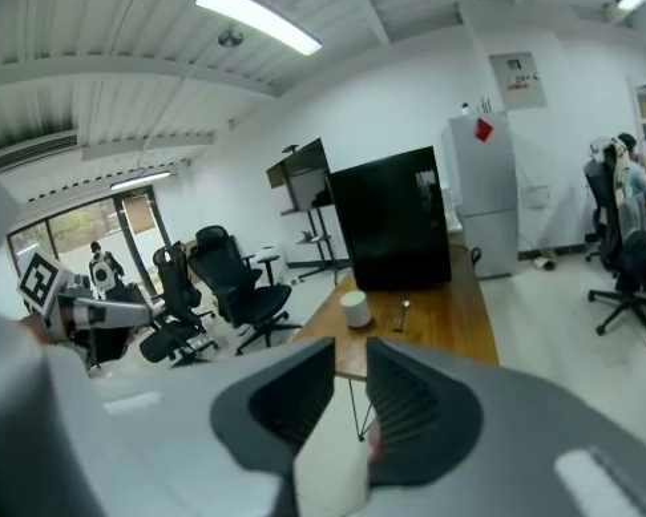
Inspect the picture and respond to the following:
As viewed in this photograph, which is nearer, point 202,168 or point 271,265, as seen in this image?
point 271,265

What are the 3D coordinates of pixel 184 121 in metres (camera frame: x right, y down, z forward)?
(-2.376, -2.193, 2.587)

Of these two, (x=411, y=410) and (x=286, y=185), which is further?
(x=286, y=185)

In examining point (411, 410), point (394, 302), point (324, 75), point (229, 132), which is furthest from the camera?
point (229, 132)

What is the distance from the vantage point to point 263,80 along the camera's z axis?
85.53 inches

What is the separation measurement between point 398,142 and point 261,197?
92.90 inches

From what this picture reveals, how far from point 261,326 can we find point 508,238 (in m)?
2.459

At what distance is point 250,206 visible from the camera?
351.6 centimetres

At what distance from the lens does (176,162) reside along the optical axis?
4.110 metres

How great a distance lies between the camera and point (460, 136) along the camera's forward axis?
1.190 m

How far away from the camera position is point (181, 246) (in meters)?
2.325

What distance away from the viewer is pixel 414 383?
72mm

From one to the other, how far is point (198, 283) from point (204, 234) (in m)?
3.107

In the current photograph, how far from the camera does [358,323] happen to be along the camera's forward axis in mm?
608

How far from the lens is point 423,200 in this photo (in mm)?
553

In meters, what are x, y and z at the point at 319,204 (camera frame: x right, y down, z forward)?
(-0.044, -0.624, 2.241)

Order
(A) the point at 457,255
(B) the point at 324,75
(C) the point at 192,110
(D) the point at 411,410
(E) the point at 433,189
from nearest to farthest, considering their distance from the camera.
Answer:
(D) the point at 411,410
(E) the point at 433,189
(A) the point at 457,255
(B) the point at 324,75
(C) the point at 192,110

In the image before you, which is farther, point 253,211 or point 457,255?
point 253,211

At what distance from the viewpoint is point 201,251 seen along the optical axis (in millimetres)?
1608

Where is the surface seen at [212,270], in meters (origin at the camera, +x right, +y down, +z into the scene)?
(-0.964, 0.111, 1.655)

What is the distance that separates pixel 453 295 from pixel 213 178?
4.653 m

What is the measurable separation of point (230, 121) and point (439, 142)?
3492mm

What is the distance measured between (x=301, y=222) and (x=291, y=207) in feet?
1.098
